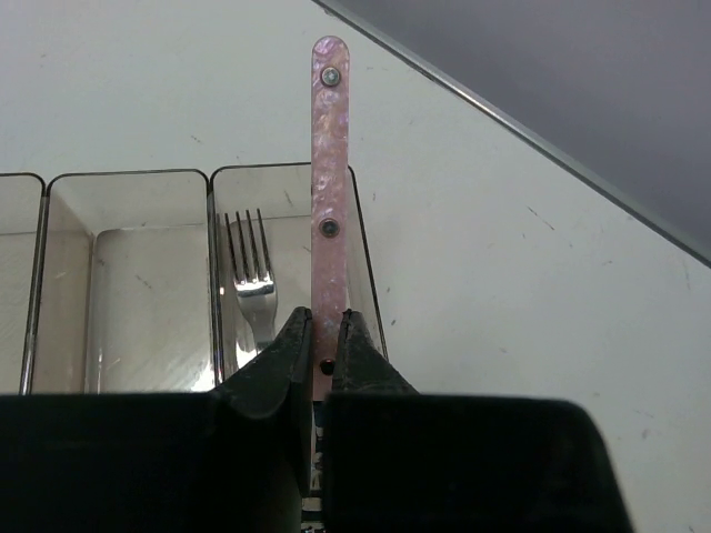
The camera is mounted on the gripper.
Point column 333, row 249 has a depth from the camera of 14cm.
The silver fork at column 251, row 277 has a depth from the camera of 27cm.
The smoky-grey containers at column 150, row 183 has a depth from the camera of 23cm.
